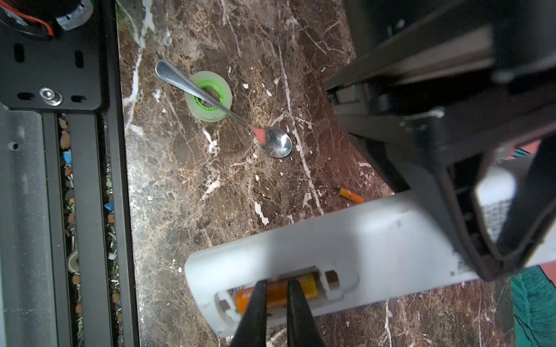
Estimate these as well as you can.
If I put my fingers on the right side of the remote control at (346, 240), from the camera's view, are they between the remote control at (346, 240) and the green tape roll at (195, 105)?
no
Is `depth(the spoon at (276, 145)) - depth(the remote control at (346, 240))` positive or negative?
positive
If a sensor reports each object's distance from the lens in meters, which reading would be lower, the remote control at (346, 240) or the spoon at (276, 145)?
the remote control
If a scanner read this picture from top to bottom, which of the remote control at (346, 240) or the spoon at (276, 145) would get scanned last?
the remote control
To give the green tape roll at (195, 105) more sideways clearance from the remote control at (346, 240), which way should the green tape roll at (195, 105) be slid in the image, left or right?
left
